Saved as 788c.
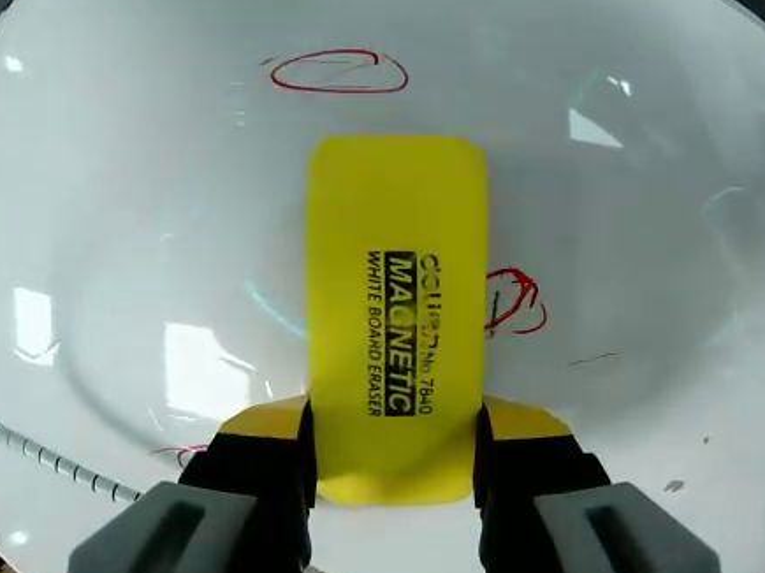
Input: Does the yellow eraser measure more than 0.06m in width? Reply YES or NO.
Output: NO
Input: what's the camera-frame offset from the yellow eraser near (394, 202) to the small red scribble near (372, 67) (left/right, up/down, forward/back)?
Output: Left by 0.009m, up by 0.059m, forward by 0.048m
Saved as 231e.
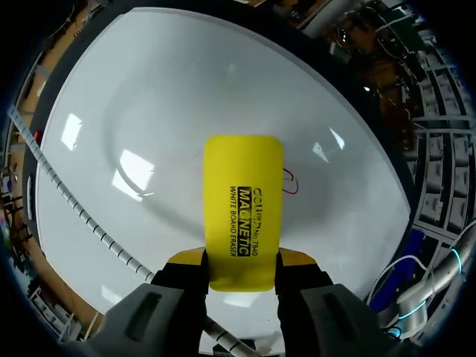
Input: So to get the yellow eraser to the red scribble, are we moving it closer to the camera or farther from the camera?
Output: Farther
